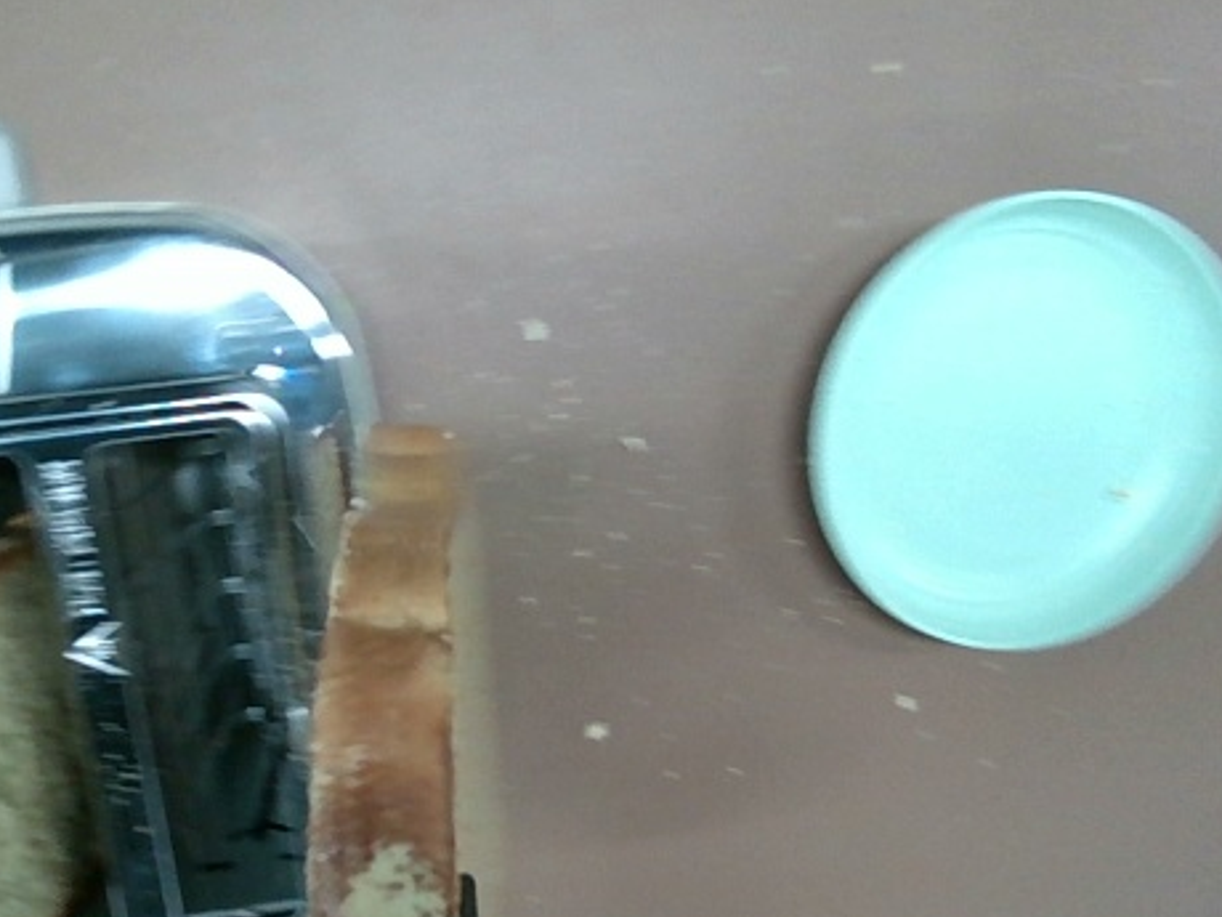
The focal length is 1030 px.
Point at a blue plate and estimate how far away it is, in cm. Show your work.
Position in the image: (1037, 400)
Endpoints: (1036, 195), (1036, 647)
Apparent size = 647 - 195 = 452 px
Real size: about 20.1 cm
Depth = focal length * real size / apparent size = 1030 * 20.1 / 452 = 45.8 cm
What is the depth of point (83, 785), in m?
0.28
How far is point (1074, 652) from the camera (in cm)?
50.0
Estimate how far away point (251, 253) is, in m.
0.25
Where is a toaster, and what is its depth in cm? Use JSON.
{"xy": [134, 378], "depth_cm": 24.9}
